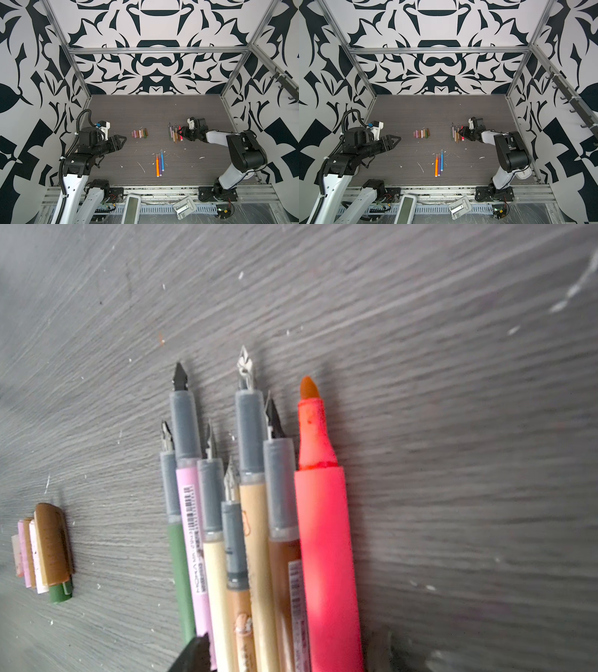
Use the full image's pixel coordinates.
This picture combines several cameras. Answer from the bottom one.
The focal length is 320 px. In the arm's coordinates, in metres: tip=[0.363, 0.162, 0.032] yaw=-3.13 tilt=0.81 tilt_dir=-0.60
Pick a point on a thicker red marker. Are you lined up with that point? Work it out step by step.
Thicker red marker: at (324, 575)
Spot straight below the gripper: (306, 640)
Error right in the image ≈ 0.009 m
Error up in the image ≈ 0.022 m
Image right, in the arm's axes = (cos(yaw), sin(yaw)) = (cos(-3.13), sin(-3.13)) = (-1.000, -0.012)
Image up, in the arm's axes = (-sin(yaw), cos(yaw)) = (0.012, -1.000)
Move = error right × image right + error up × image up = 0.009 × (-1.000, -0.012) + 0.022 × (0.012, -1.000) = (-0.009, -0.022) m
New position = tip + move = (0.363, 0.162) + (-0.009, -0.022) = (0.354, 0.140) m
Length of the move = √((-0.009)² + (-0.022)²) = 0.024 m
Lined up (within 0.02 m)? 0.024 ≥ 0.02, so no
